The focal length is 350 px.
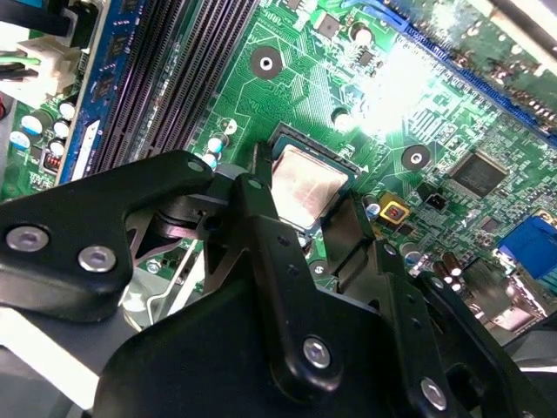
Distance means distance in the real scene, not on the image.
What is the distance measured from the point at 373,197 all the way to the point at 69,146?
0.12 metres

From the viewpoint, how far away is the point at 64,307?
2.43 inches

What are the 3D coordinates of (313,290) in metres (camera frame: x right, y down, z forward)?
(0.008, 0.019, 0.078)

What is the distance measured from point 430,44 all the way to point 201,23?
79 mm

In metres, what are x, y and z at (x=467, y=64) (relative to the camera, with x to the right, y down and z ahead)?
(0.060, -0.045, 0.107)

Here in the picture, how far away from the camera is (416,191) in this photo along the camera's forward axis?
15.8 centimetres

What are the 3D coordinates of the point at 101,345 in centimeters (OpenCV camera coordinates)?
(-3.2, 2.5, 6.3)

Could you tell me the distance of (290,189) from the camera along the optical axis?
0.15m

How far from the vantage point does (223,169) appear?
126 millimetres

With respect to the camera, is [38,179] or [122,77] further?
[38,179]

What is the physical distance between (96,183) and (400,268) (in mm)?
95

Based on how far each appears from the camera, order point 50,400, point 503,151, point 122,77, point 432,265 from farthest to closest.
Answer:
point 50,400
point 432,265
point 503,151
point 122,77

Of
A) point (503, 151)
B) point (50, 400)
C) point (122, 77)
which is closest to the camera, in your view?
point (122, 77)

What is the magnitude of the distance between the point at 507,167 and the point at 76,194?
0.17 meters

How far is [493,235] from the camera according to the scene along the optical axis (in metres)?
0.17

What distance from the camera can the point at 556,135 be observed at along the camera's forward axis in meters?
0.13

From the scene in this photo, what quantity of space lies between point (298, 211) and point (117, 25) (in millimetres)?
98

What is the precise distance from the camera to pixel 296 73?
13.2 cm

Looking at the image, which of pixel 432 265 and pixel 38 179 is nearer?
pixel 38 179

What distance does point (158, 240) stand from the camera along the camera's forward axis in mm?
108

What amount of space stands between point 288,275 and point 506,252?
146mm

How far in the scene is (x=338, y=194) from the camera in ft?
0.50

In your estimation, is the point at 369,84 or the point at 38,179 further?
the point at 38,179
